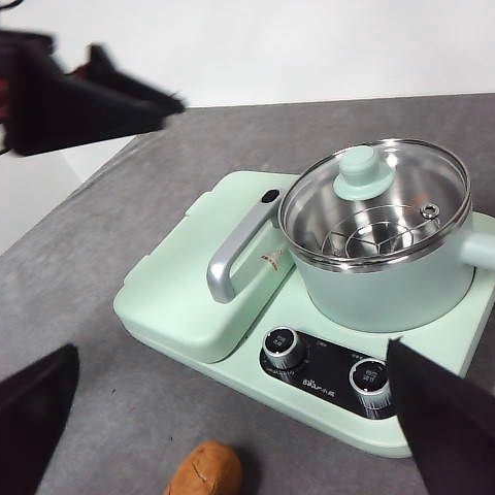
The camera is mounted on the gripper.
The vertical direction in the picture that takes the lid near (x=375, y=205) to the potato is down.
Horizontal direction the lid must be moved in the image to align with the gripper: left.
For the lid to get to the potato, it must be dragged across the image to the left.
